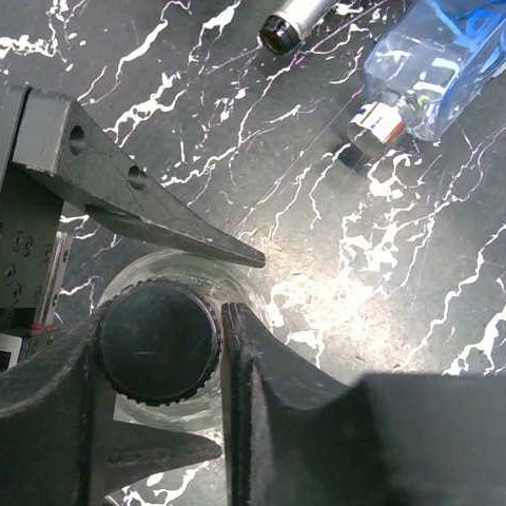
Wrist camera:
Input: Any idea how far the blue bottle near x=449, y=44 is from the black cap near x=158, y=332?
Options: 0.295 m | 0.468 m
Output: 0.295 m
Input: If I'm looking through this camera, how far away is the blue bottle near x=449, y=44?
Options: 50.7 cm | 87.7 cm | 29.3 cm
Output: 29.3 cm
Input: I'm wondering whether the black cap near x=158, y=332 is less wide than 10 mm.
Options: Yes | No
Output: No
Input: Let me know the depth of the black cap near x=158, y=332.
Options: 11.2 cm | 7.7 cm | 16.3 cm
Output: 11.2 cm
